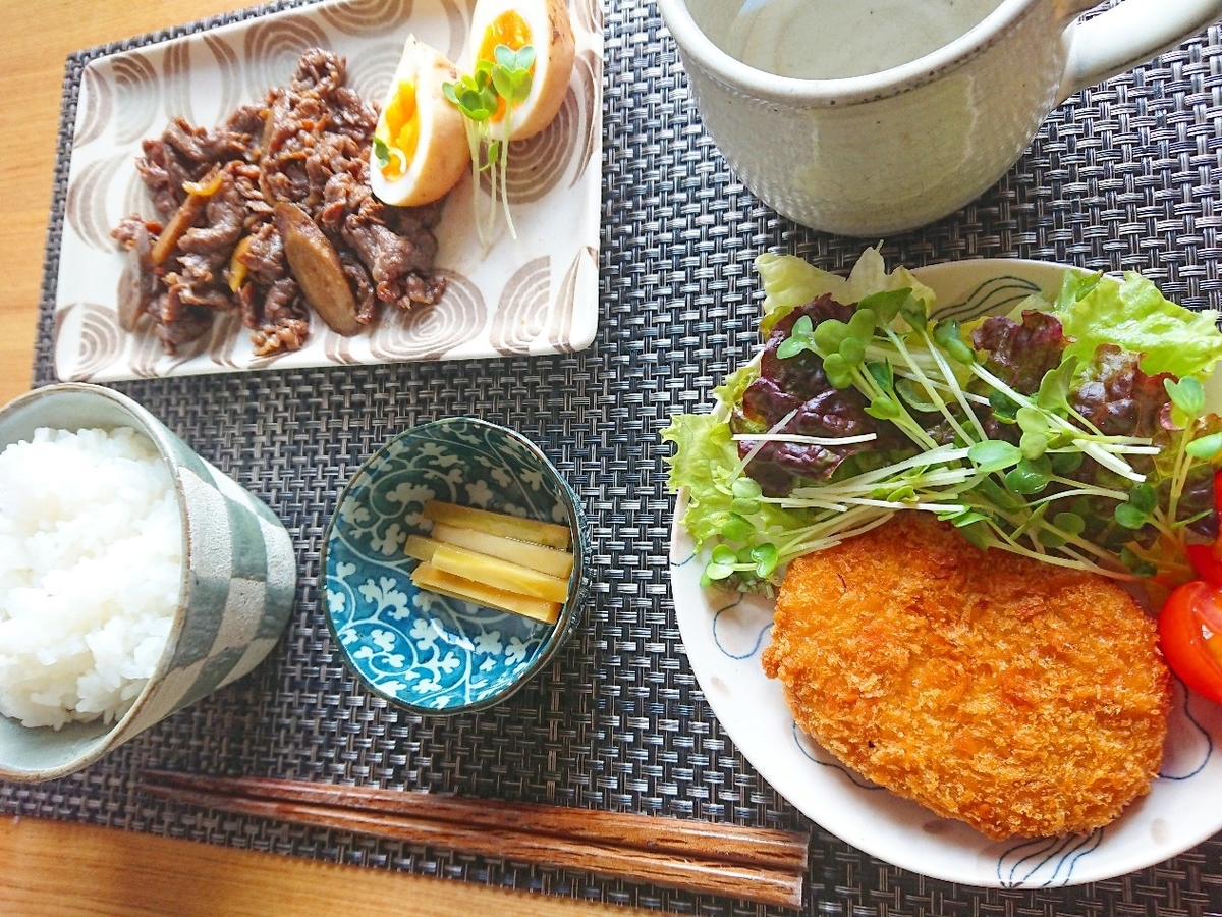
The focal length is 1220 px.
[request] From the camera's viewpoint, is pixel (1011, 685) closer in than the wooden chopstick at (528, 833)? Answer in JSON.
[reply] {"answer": true}
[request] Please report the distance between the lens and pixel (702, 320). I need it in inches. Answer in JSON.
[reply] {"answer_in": 14.8}
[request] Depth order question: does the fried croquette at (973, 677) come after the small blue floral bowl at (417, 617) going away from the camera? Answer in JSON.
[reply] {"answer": false}
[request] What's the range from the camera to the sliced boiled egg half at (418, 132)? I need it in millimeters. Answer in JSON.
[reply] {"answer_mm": 383}
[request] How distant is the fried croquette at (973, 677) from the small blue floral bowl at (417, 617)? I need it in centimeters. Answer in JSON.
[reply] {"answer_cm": 17.0}
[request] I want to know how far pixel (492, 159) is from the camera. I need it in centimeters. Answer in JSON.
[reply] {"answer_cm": 38.4}
